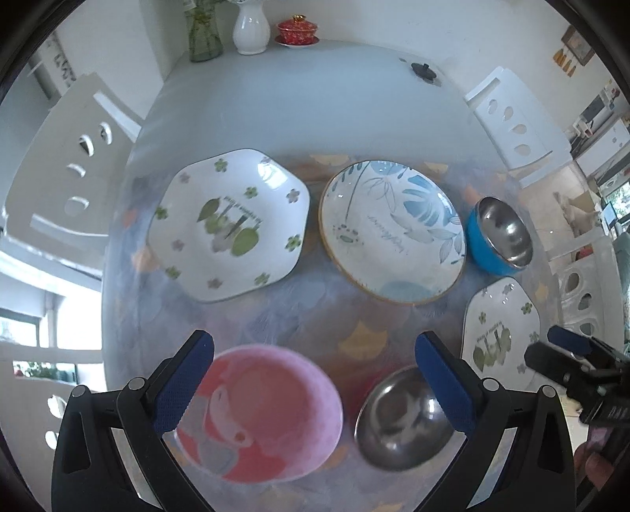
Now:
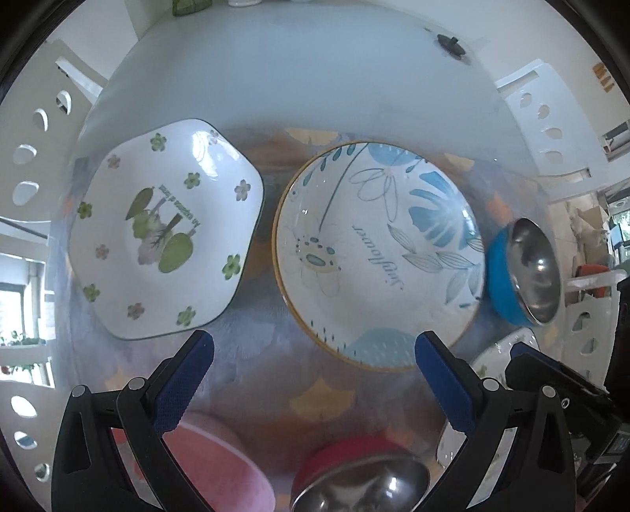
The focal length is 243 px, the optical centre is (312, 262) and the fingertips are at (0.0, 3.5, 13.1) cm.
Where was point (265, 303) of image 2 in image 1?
[315, 270]
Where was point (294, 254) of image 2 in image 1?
[332, 235]
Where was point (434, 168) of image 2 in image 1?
[417, 173]
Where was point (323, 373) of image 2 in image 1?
[362, 318]
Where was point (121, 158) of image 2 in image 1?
[191, 175]
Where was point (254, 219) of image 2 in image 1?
[305, 214]
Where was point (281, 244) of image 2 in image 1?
[325, 228]
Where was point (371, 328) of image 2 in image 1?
[391, 281]
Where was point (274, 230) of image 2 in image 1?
[320, 220]
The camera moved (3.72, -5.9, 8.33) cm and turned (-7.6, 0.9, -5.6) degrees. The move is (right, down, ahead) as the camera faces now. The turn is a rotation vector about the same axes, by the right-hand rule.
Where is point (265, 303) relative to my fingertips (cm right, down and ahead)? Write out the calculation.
Match in image 1: (315, 270)
Lens distortion: small
Corrected for the turn = (315, 270) rotated by (7.6, -0.9, 5.6) degrees = (312, 238)
Parallax in y = 238 − 303 = -65 px
Pixels from centre = 238 − 262 = -24 px
Depth = (focal length × move down − pixels from centre × move ahead) / parallax = (243 × (-5.9) − (-24) × 8.33) / (-65) = (-1433.7 − (-199.92)) / (-65) = -1233.78 / (-65) = 19.0 cm
Right of the camera = (x − centre x) × depth / focal length = (265 − 312) × 19.0 / 243 = -3.7 cm
Down from the camera = (y − centre y) × depth / focal length = (303 − 262) × 19.0 / 243 = 3.2 cm
Offset = (right, down, depth) − fingertips = (-3.7, 3.2, 19.0) − (0.0, 3.5, 13.1) = (-3.7, -0.3, 5.9) cm
Between the fingers? no
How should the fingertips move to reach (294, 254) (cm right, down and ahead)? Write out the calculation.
Match in image 1: (332, 235)
Lens distortion: small
Corrected for the turn = (332, 235) rotated by (7.6, -0.9, 5.6) degrees = (333, 204)
Parallax in y = 204 − 254 = -50 px
Pixels from centre = 204 − 262 = -58 px
Depth = (focal length × move down − pixels from centre × move ahead) / parallax = (243 × (-5.9) − (-58) × 8.33) / (-50) = (-1433.7 − (-483.14)) / (-50) = -950.56 / (-50) = 19.0 cm
Right of the camera = (x − centre x) × depth / focal length = (294 − 312) × 19.0 / 243 = -1.4 cm
Down from the camera = (y − centre y) × depth / focal length = (254 − 262) × 19.0 / 243 = -0.6 cm
Offset = (right, down, depth) − fingertips = (-1.4, -0.6, 19.0) − (0.0, 3.5, 13.1) = (-1.4, -4.1, 5.9) cm
Between the fingers? no
